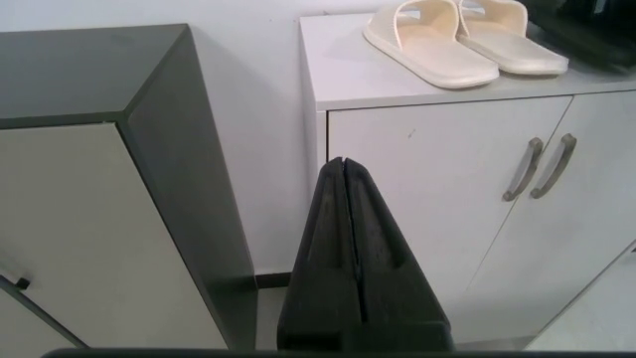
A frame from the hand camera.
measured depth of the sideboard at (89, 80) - 38.1 centimeters
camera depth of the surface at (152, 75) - 39.5 centimeters
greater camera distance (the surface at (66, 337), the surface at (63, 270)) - the surface at (66, 337)
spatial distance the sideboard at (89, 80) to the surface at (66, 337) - 48.6 centimeters
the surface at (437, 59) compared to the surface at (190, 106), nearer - the surface at (437, 59)
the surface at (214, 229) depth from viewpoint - 61.4 centimeters
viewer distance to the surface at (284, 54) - 58.4 centimeters
